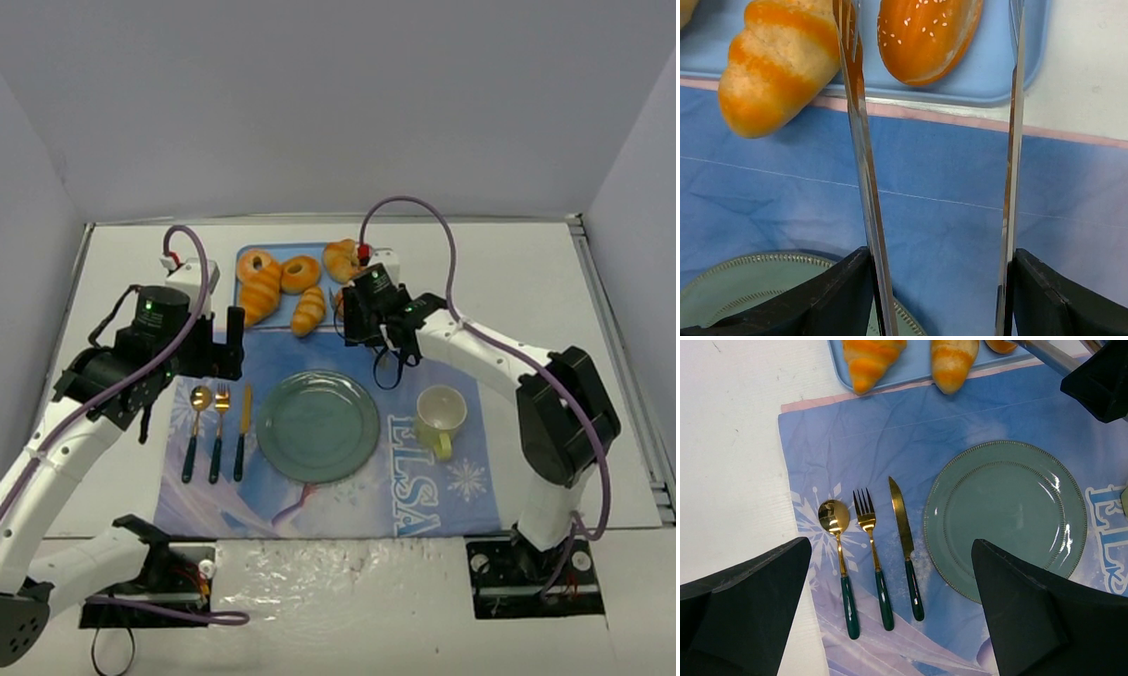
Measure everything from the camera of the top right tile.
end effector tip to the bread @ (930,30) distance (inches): 4.6
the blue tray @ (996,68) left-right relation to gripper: right
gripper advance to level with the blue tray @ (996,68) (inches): 5.1
